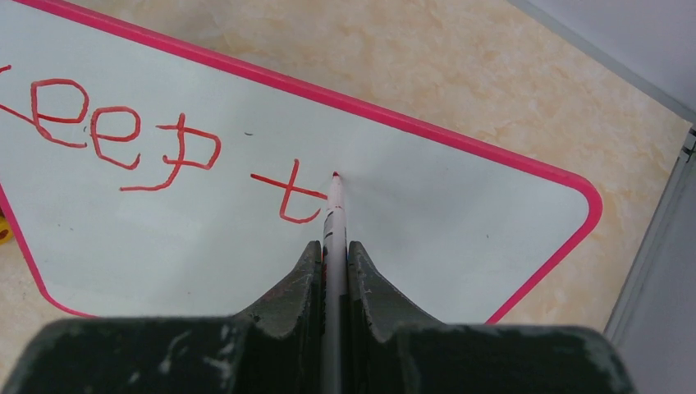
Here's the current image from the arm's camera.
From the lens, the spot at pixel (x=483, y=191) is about eighteen centimetres away.
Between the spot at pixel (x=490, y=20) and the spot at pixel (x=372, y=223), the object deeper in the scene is the spot at pixel (x=490, y=20).
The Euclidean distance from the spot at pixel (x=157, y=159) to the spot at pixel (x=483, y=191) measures eighteen centimetres.
